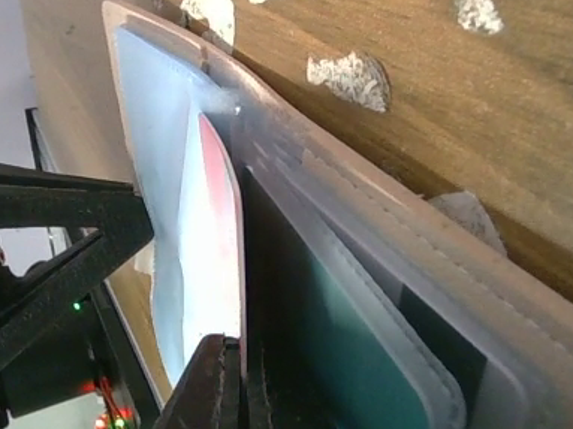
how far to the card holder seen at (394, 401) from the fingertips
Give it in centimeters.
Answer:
2.8 cm.
